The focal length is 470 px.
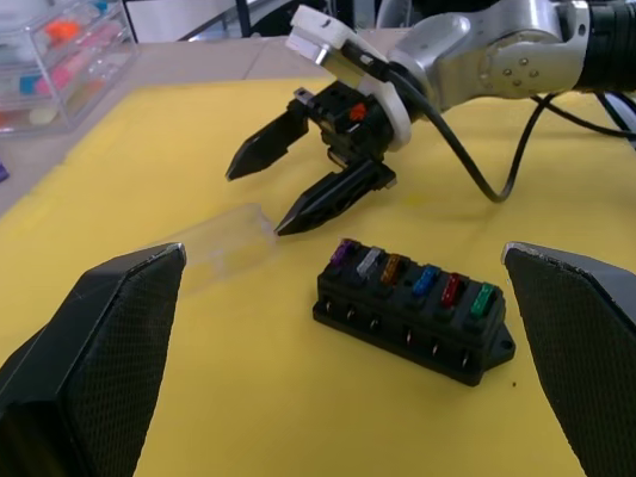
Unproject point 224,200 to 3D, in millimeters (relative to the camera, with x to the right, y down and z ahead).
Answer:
(-72, -29, 360)

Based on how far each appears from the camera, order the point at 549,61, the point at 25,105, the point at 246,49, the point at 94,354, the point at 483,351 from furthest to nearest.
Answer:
the point at 246,49 → the point at 25,105 → the point at 549,61 → the point at 483,351 → the point at 94,354

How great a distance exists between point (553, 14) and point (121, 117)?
0.43m

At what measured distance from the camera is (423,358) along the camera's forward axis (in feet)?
0.75

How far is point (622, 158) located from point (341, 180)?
220mm

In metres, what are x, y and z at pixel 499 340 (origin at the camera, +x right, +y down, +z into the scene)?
(0.087, 0.049, 0.231)

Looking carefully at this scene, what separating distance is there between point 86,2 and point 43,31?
12.5 cm

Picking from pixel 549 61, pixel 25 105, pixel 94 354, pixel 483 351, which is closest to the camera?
pixel 94 354

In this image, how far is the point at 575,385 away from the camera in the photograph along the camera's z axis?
0.08 meters

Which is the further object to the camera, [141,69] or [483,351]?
[141,69]

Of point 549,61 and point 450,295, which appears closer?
point 450,295

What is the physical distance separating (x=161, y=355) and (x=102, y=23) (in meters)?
0.69

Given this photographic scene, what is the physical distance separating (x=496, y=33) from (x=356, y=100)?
10.0cm

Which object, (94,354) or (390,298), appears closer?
(94,354)

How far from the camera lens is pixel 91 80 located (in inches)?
23.32

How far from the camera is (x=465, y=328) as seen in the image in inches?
8.47

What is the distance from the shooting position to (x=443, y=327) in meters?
0.22

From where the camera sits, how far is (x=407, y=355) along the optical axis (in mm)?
235

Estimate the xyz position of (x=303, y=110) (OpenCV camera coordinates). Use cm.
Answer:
(-1.1, -9.2, 33.5)

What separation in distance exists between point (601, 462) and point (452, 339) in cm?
14.9

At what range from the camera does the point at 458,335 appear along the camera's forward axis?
0.712ft

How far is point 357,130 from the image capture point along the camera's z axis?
30.2 cm

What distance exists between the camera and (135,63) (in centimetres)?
70.3
